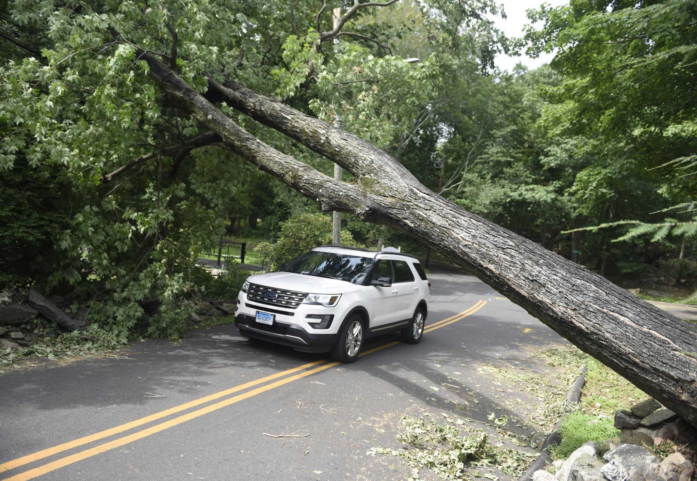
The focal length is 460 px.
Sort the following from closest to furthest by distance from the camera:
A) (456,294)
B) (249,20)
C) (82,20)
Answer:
(82,20), (249,20), (456,294)

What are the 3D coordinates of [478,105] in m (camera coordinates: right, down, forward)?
(9.24, -9.55, 32.88)

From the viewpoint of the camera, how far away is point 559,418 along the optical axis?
19.8 ft

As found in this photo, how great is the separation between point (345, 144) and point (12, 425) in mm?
5142

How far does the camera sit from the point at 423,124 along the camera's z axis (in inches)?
1335

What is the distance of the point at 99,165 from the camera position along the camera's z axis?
23.4 feet

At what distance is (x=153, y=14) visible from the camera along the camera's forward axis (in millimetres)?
7832

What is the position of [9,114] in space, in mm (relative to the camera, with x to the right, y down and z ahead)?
(-4663, -1727, 6363)

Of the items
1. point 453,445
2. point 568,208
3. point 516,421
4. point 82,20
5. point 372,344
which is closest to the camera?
point 453,445

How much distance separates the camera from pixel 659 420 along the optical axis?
4488 millimetres

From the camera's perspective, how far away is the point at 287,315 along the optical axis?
715 cm

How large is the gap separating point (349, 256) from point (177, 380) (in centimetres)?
381

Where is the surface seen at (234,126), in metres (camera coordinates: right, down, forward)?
(-1.92, -1.92, 7.83)

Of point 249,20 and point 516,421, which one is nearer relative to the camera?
point 516,421

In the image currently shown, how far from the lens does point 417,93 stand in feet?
42.8

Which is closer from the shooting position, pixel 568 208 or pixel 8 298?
pixel 8 298

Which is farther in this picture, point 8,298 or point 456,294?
point 456,294

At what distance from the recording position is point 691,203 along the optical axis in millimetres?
3408

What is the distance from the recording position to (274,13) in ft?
41.7

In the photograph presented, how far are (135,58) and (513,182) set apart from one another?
2862 centimetres

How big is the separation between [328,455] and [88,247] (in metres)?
5.43

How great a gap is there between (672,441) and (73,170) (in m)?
8.18

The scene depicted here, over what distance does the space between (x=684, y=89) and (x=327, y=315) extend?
7434mm
